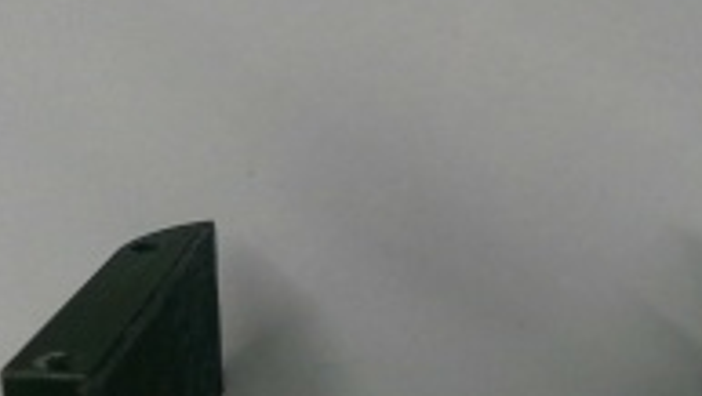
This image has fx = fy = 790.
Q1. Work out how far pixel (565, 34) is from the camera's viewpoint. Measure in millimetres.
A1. 136 millimeters.

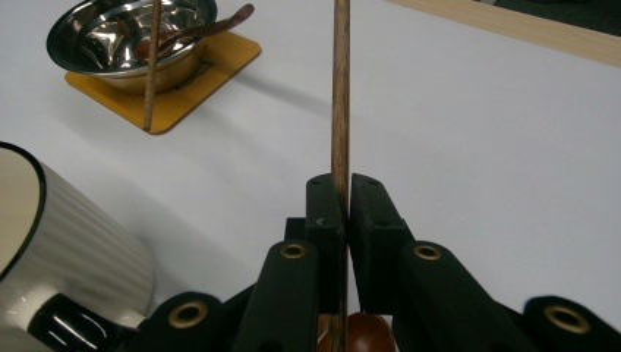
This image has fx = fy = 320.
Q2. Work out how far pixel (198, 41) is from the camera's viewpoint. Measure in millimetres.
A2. 248 millimeters.

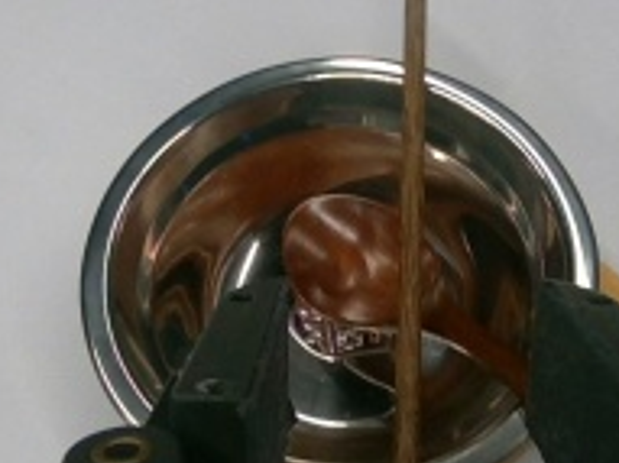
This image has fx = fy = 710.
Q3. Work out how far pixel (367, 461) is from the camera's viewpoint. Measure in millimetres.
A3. 182 millimeters.

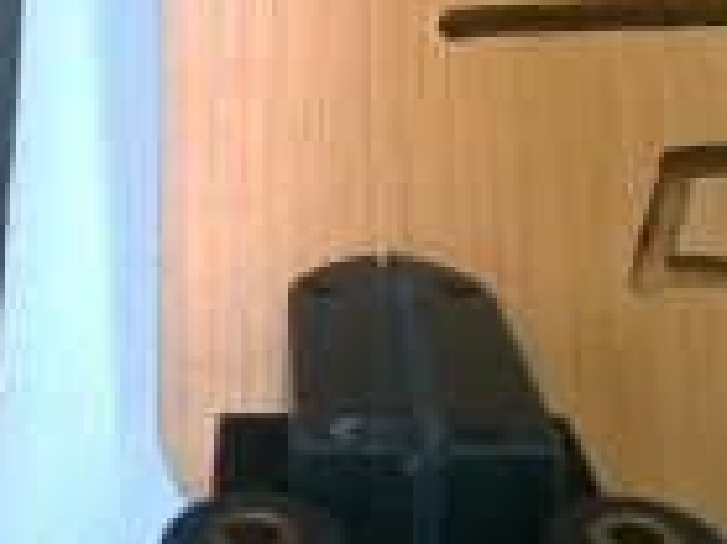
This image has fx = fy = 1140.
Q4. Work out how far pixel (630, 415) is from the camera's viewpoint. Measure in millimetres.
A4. 114 millimeters.

